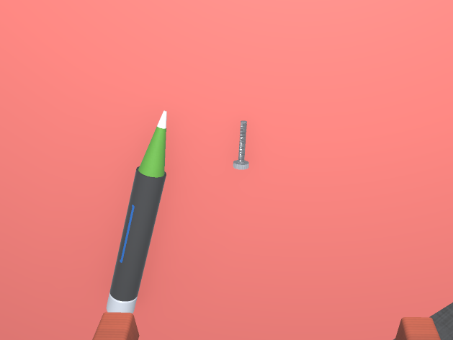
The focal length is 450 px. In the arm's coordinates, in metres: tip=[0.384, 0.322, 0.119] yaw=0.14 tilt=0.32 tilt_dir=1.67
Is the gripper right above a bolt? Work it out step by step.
Bolt: pixel (242, 145)
Spot straight below the gripper: (264, 176)
Error right in the image ≈ -0.010 m
Error up in the image ≈ 0.017 m
Image right, in the arm's axes = (cos(yaw), sin(yaw)) = (cos(0.14), sin(0.14)) = (0.990, 0.140)
Image up, in the arm's axes = (-sin(yaw), cos(yaw)) = (-0.140, 0.990)
Move = error right * image right + error up * image up = -0.010 * (0.990, 0.140) + 0.017 * (-0.140, 0.990) = (-0.012, 0.015) m
Goal = tip + move = (0.384, 0.322) + (-0.012, 0.015) = (0.372, 0.337) m
Length of the move = sqrt((-0.012)^2 + 0.015^2) = 0.019 m
Lined up (within 0.02 m)? 0.019 < 0.02, so yes
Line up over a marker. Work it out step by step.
Marker: pixel (139, 224)
Spot straight below the gripper: (264, 176)
Error right in the image ≈ -0.056 m
Error up in the image ≈ -0.018 m
Image right, in the arm's axes = (cos(yaw), sin(yaw)) = (cos(0.14), sin(0.14)) = (0.990, 0.140)
Image up, in the arm's axes = (-sin(yaw), cos(yaw)) = (-0.140, 0.990)
Move = error right * image right + error up * image up = -0.056 * (0.990, 0.140) + (-0.018) * (-0.140, 0.990) = (-0.053, -0.026) m
Goal = tip + move = (0.384, 0.322) + (-0.053, -0.026) = (0.331, 0.296) m
Length of the move = sqrt((-0.053)^2 + (-0.026)^2) = 0.059 m
Lined up before moving (within 0.02 m)? 0.059 >= 0.02, so no
